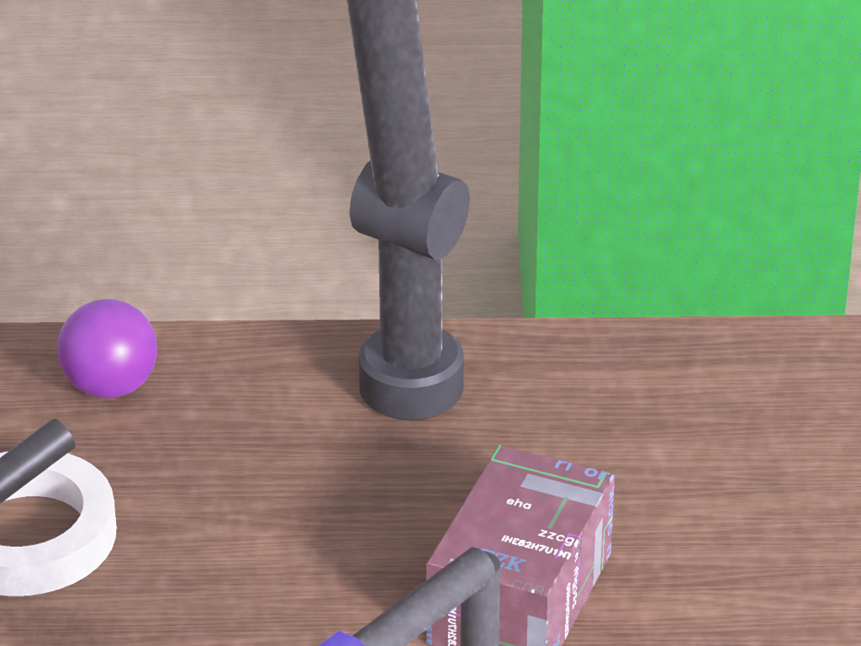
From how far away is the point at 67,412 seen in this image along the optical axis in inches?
73.16

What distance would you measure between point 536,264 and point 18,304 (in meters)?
0.705

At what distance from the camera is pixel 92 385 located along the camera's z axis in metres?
1.838

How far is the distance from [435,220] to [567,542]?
9.22 inches

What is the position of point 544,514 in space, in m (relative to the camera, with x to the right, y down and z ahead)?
(0.069, 0.116, 1.673)

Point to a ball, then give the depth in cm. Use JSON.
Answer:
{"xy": [107, 348], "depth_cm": 182.6}

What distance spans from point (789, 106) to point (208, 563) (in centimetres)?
122.0

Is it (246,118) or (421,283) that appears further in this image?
(246,118)

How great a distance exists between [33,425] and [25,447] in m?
0.240

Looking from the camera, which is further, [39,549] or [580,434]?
[580,434]

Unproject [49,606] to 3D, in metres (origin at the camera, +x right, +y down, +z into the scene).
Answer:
(-0.235, 0.175, 1.707)

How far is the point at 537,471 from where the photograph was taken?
1.705 meters

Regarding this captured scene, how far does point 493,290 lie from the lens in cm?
330.5

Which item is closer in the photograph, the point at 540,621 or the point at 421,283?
the point at 540,621

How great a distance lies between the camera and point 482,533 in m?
1.659

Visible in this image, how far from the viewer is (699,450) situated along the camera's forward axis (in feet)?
5.987

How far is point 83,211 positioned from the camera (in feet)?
11.282

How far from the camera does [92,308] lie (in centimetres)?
184.2
